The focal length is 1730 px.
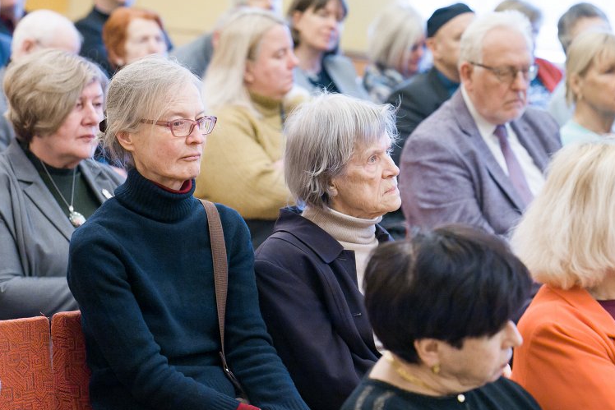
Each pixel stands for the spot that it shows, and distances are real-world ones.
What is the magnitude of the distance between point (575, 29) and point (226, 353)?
605 cm

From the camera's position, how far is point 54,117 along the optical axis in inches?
199

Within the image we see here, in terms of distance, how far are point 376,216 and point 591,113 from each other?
2.93 m

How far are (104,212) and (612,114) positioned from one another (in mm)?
3798

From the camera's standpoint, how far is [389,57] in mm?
10159

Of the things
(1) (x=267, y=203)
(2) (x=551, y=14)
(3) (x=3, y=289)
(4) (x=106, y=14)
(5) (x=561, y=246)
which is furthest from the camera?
(2) (x=551, y=14)

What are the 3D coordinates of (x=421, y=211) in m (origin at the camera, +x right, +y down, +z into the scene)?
(0.39, 0.02, 5.94)

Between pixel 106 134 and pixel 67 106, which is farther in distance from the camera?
pixel 67 106

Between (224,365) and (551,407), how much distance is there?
2.65 ft

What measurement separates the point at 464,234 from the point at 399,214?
403 centimetres

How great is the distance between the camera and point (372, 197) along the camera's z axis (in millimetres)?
4473

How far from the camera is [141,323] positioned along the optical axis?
12.3 feet

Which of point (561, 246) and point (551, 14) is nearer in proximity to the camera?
point (561, 246)

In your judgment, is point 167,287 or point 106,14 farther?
point 106,14

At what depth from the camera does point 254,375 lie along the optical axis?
3.95m

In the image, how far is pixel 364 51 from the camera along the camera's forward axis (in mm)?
14233

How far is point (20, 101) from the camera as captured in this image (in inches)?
202

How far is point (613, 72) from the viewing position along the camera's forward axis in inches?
287

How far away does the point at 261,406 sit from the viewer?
3891 mm

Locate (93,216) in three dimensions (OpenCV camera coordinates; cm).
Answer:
(-48, 3, 393)

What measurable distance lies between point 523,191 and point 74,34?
7.52 ft

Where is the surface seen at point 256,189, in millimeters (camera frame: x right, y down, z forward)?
(-181, -56, 6212)

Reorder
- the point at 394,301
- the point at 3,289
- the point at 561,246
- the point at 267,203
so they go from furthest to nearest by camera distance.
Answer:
the point at 267,203 → the point at 3,289 → the point at 561,246 → the point at 394,301
